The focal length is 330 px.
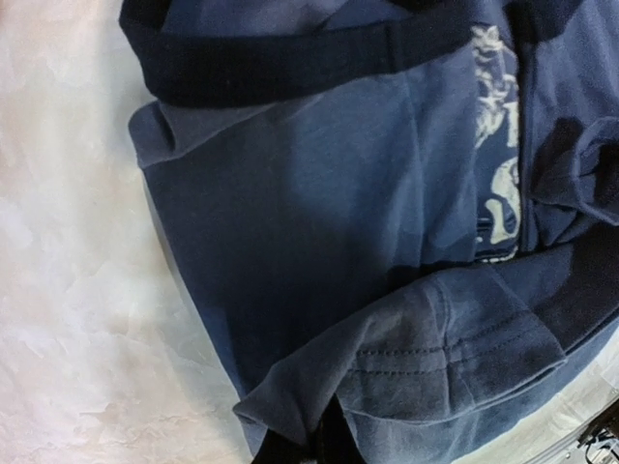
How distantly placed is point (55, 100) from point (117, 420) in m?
0.15

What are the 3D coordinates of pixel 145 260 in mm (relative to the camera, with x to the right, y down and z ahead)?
(-58, 12, 109)

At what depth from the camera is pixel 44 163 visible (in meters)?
0.09

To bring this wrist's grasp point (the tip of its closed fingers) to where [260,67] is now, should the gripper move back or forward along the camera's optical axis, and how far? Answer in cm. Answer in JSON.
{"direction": "back", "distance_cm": 2.4}

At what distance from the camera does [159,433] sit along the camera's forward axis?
0.14 meters

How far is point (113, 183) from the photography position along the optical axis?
0.321 ft

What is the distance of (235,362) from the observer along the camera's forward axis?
12.3 cm

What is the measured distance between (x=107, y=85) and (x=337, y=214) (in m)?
0.09

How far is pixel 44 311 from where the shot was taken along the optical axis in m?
0.11

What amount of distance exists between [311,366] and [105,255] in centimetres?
8.3

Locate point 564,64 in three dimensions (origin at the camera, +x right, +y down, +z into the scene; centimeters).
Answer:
(11.1, -7.0, 10.0)

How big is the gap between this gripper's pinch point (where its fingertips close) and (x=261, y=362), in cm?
3.7

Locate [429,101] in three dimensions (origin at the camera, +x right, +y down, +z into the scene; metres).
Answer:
(0.040, -0.041, 0.096)

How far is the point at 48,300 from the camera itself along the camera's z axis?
0.344ft

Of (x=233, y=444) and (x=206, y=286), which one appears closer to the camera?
(x=206, y=286)

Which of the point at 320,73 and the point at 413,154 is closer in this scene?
the point at 320,73

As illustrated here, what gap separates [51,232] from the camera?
0.10 m

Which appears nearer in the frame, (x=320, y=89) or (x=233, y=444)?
(x=320, y=89)

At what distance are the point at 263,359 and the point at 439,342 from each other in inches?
2.69

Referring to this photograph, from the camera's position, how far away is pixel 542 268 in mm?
129

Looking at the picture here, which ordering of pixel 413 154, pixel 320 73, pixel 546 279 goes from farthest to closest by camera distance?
pixel 546 279 → pixel 413 154 → pixel 320 73

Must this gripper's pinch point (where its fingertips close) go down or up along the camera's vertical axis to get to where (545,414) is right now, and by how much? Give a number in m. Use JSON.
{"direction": "down", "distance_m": 0.134}

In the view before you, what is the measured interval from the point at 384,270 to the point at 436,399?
0.05 m

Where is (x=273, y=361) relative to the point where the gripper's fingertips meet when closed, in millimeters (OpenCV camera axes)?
(-14, 2, 33)

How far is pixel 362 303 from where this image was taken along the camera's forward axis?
0.12 metres

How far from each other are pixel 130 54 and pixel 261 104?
0.177 feet

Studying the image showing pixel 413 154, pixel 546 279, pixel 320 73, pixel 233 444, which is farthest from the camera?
pixel 233 444
